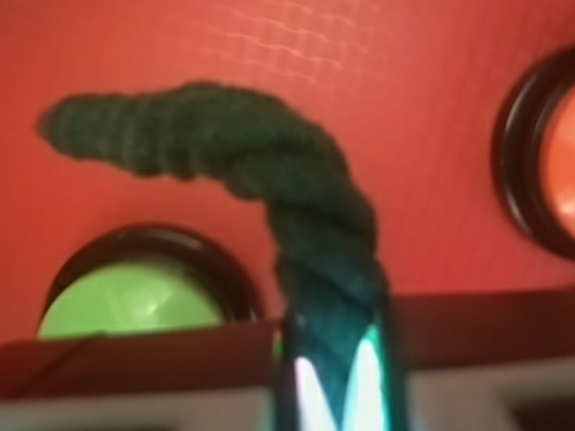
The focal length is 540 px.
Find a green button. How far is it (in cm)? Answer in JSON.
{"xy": [122, 298], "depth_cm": 18.3}
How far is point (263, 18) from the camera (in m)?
0.210
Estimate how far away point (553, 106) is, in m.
0.188
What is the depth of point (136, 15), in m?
0.208
